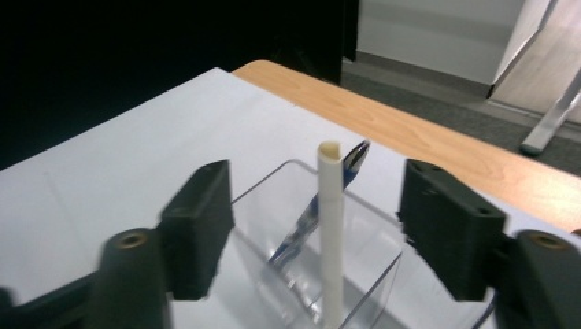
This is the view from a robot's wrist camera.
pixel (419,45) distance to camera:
153.7 cm.
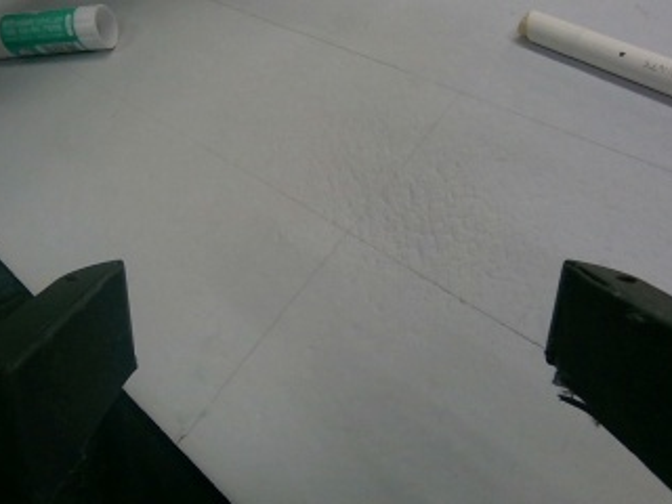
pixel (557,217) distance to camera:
19.2 cm.
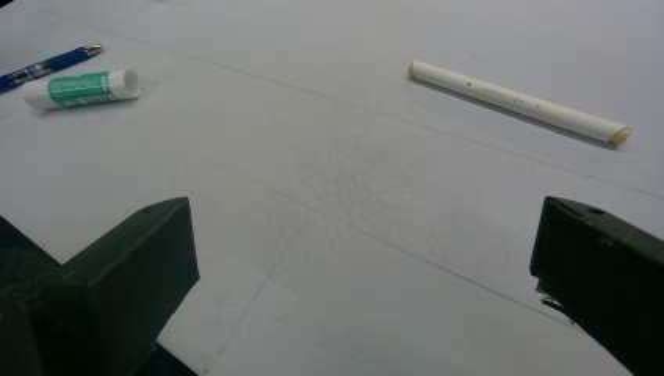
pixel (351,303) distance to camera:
18.4 cm.
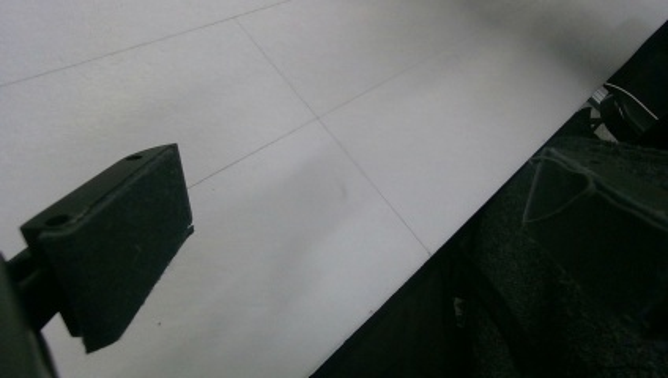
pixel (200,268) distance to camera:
15.9 cm.
